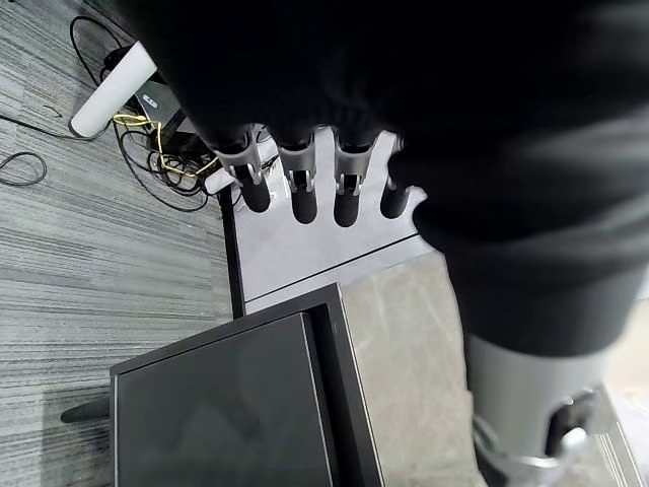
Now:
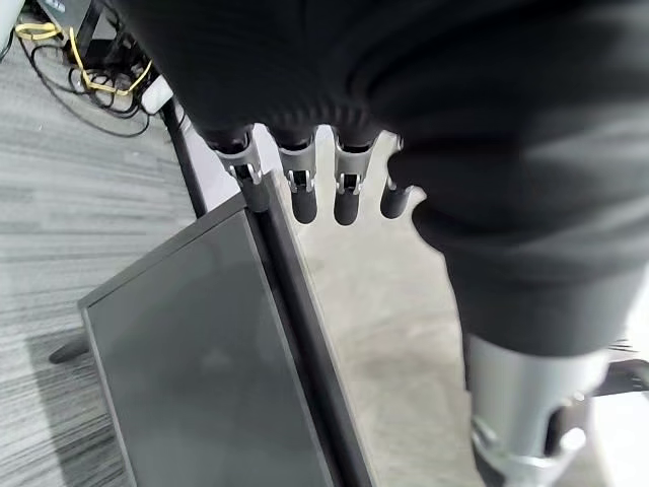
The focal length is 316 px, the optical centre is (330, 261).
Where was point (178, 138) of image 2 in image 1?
[229, 216]
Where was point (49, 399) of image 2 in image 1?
[49, 460]
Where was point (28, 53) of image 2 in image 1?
[119, 136]
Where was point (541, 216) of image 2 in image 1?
on the gripper
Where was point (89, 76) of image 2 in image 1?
[165, 159]
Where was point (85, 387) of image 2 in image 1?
[88, 452]
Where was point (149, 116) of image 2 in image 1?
[208, 196]
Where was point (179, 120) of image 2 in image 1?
[234, 201]
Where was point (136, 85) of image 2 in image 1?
[202, 170]
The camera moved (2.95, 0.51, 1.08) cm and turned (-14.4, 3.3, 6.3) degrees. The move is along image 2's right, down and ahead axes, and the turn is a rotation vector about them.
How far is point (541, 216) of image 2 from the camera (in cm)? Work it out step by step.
Match in image 1: it moves with the camera, so can't triangulate
Depth ≈ 4.9 cm
